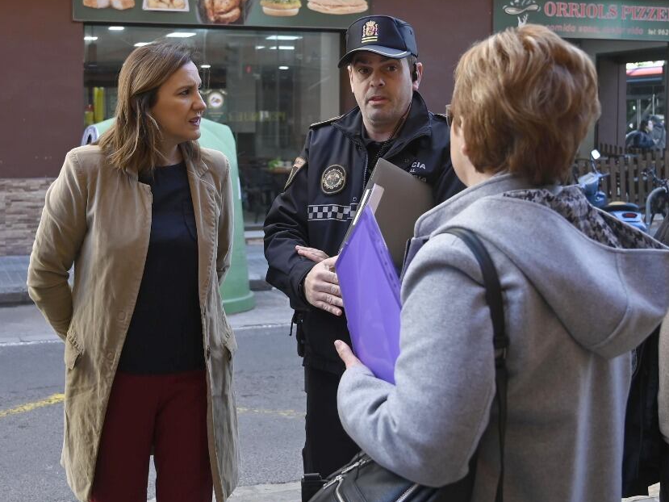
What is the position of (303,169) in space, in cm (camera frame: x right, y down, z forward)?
(-10, -27, 351)

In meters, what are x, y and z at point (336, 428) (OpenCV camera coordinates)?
(0.01, 0.54, 3.28)

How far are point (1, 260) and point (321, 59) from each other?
543 cm

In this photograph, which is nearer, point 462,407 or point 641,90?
point 462,407

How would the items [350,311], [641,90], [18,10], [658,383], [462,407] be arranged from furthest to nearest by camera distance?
[641,90], [18,10], [658,383], [350,311], [462,407]

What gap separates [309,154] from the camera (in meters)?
3.50

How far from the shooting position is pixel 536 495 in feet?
6.53

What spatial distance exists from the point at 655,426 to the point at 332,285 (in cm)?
94

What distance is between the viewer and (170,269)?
322 cm

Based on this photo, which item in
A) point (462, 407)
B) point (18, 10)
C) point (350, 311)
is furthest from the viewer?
point (18, 10)

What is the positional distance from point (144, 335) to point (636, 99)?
73.7 feet

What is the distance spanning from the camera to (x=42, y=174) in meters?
13.7

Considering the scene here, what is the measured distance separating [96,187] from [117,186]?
63 millimetres

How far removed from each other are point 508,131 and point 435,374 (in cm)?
46

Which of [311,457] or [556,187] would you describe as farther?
[311,457]

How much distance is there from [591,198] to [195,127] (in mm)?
11021

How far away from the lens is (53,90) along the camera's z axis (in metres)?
13.6

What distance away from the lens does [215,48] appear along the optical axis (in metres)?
14.7

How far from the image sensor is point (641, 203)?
1696cm

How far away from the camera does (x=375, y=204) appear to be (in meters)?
2.55

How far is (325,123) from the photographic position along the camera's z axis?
11.9ft

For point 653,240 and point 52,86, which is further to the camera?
point 52,86

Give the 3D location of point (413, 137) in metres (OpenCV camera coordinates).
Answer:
(0.24, -0.34, 3.28)
